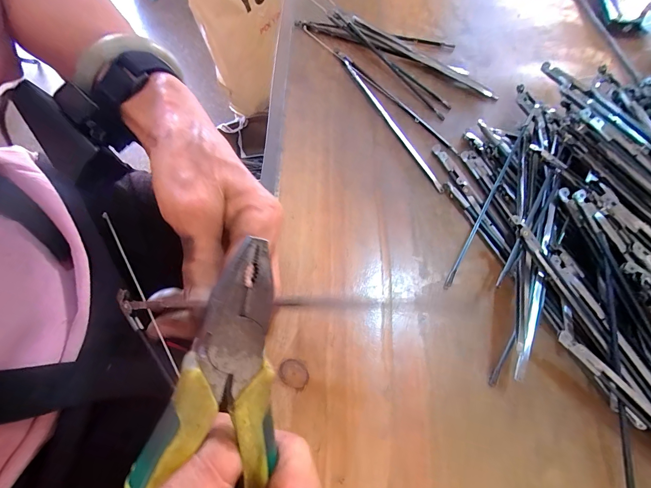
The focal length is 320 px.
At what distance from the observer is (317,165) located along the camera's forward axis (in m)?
0.282

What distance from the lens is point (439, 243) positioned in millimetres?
242

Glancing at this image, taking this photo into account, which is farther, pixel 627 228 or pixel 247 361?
pixel 627 228

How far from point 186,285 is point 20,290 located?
153mm

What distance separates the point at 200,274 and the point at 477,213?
20.3 centimetres

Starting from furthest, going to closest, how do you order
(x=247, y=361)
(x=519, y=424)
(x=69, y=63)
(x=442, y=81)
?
(x=442, y=81), (x=69, y=63), (x=519, y=424), (x=247, y=361)

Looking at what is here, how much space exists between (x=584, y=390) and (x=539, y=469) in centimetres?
5.7

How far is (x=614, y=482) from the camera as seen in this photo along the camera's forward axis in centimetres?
18.0

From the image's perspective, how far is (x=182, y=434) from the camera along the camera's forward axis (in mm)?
103

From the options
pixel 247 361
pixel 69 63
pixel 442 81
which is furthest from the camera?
pixel 442 81

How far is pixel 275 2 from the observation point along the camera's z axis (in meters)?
0.766

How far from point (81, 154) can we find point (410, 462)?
0.273 m

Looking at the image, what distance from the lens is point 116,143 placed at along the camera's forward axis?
217mm

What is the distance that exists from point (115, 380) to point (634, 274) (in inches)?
14.33

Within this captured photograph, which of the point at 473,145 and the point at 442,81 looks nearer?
the point at 473,145

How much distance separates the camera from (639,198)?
8.34 inches

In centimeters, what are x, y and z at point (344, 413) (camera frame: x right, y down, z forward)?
(1.2, 10.8, 20.2)

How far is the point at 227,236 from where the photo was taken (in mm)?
176

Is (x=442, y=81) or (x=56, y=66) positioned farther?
(x=442, y=81)

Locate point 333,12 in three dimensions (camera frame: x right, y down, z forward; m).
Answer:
(0.009, -0.247, 0.339)

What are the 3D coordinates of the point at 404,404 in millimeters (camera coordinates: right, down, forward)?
(50, 102, 202)

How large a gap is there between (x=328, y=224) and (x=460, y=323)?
0.396 feet

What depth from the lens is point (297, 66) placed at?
0.328m
